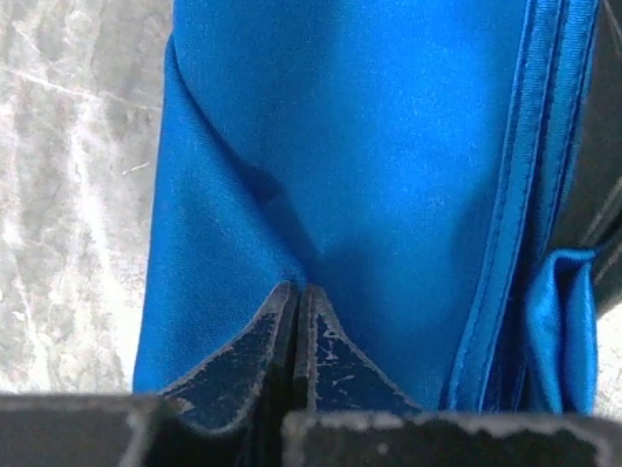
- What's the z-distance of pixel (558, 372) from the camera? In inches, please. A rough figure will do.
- 5 inches
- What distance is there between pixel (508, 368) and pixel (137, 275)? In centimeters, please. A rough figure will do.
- 10 centimeters
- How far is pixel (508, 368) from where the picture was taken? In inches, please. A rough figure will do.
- 6 inches
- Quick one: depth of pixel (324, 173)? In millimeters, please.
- 155 millimeters
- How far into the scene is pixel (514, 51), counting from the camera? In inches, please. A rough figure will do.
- 6 inches
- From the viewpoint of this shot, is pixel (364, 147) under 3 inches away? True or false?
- false
